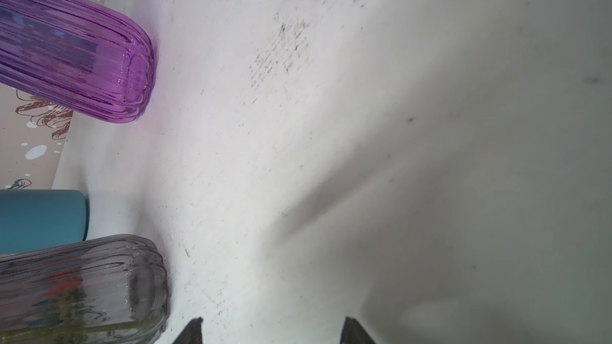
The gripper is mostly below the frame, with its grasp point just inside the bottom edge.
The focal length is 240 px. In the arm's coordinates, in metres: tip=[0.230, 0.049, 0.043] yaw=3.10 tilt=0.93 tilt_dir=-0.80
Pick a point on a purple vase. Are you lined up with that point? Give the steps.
Purple vase: at (12, 28)
Spot straight below the gripper: (317, 309)
Error right in the picture ≈ -0.217 m
Error up in the picture ≈ 0.190 m
Picture right, in the arm's axes = (cos(yaw), sin(yaw)) = (cos(3.10), sin(3.10)) = (-0.999, 0.042)
Picture up, in the arm's axes = (-sin(yaw), cos(yaw)) = (-0.042, -0.999)
Move = error right × picture right + error up × picture up = -0.217 × (-0.999, 0.042) + 0.190 × (-0.042, -0.999) = (0.209, -0.199) m
Goal = tip + move = (0.230, 0.049) + (0.209, -0.199) = (0.439, -0.150) m
Length of the move = √(0.209² + (-0.199)²) = 0.289 m
Lined up (within 0.02 m)? 0.289 ≥ 0.02, so no
